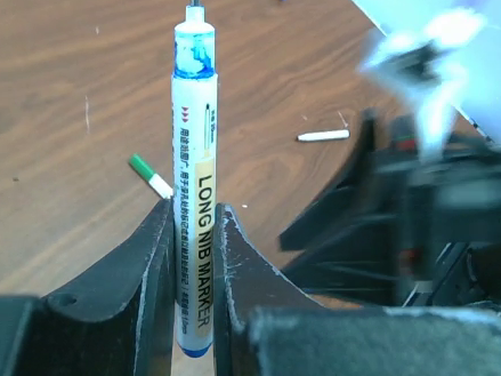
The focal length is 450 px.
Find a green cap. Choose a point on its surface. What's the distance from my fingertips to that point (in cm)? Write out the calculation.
Where the fingertips would meet: at (196, 211), depth: about 14.8 cm
Green cap: at (140, 167), depth: about 45.1 cm
Ahead = object depth - fingertip depth = 45.1 - 14.8 = 30.3 cm
Right of the fingertips: about -7.3 cm
Down from the fingertips: about 0.6 cm
Total distance = sqrt(ahead^2 + right^2 + down^2) = sqrt(30.3^2 + (-7.3)^2 + 0.6^2) = 31.2 cm
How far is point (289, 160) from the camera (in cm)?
53.6
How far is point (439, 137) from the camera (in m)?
0.246
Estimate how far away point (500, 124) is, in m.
0.735
